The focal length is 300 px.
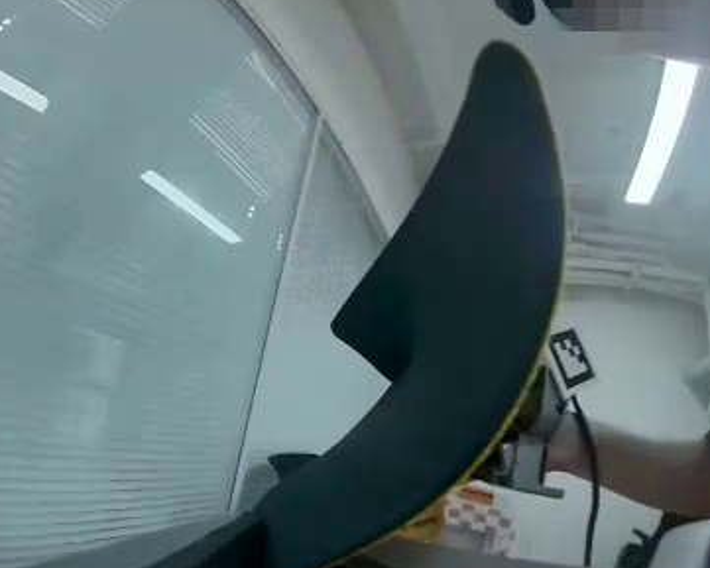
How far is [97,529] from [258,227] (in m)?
0.84

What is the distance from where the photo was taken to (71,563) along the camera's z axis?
20.5 cm

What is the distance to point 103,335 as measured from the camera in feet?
1.27

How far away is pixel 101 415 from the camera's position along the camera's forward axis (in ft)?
1.16

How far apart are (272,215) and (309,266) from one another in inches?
9.92

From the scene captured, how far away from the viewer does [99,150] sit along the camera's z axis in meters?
0.41

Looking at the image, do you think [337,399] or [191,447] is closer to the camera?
[191,447]

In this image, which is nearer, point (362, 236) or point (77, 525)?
point (77, 525)

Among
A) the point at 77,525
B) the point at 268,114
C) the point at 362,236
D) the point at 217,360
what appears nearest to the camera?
the point at 77,525

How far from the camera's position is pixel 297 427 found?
0.95 m

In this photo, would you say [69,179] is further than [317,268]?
No

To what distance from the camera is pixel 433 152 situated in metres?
2.78

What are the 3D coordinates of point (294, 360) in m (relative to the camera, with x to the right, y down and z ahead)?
(-0.197, 0.252, 0.950)

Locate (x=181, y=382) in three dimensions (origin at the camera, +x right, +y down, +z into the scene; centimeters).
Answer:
(-36.4, 20.0, 53.2)

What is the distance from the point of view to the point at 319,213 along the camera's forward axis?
118.7 cm

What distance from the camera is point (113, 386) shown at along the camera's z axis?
387 mm

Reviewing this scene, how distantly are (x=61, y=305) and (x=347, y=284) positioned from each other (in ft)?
3.77

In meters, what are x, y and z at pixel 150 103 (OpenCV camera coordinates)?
(-0.397, -0.420, 0.523)

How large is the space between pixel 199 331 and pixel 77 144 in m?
0.45

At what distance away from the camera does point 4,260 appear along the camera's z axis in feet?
0.83

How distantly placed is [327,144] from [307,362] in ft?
3.08

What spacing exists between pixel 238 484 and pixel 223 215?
73.4cm

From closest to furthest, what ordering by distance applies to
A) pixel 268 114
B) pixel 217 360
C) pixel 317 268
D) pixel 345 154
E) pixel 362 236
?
pixel 217 360, pixel 268 114, pixel 317 268, pixel 345 154, pixel 362 236
